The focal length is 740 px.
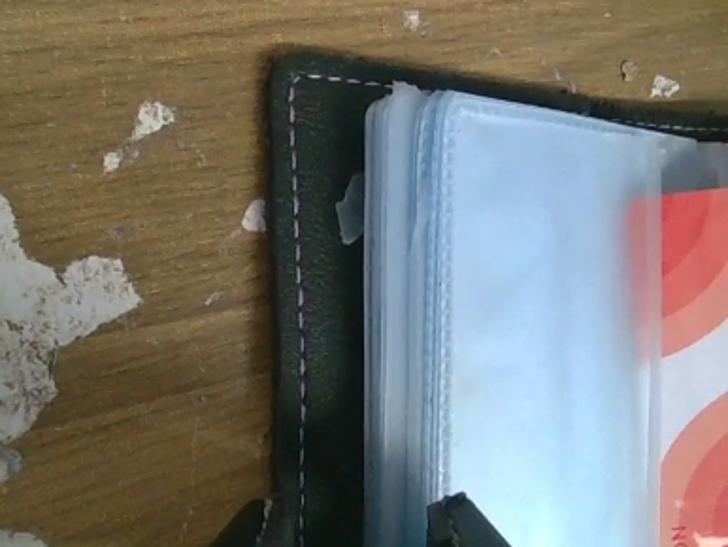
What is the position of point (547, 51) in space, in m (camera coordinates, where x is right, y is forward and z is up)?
(0.031, 0.124, 0.037)

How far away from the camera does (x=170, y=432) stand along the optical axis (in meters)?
0.091

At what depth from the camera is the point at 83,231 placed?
8.6 cm

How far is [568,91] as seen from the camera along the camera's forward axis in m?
0.126

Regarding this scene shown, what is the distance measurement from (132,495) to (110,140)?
1.68 inches

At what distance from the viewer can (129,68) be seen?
0.290 feet

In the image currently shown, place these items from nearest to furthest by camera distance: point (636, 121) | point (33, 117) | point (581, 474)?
point (33, 117)
point (581, 474)
point (636, 121)

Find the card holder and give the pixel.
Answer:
(319,291)

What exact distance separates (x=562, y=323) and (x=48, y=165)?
2.83 inches

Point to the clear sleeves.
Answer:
[542,389]

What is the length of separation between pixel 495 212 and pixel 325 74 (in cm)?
3.0

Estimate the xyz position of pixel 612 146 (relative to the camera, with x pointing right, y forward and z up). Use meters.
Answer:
(0.038, 0.113, 0.019)

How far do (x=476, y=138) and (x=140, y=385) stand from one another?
5.3 centimetres

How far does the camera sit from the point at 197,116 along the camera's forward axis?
93 millimetres

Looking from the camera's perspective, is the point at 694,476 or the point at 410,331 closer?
the point at 410,331

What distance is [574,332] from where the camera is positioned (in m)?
0.109

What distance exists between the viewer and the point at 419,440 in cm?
9.6

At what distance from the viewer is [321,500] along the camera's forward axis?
0.321ft

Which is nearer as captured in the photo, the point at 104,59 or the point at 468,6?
the point at 104,59
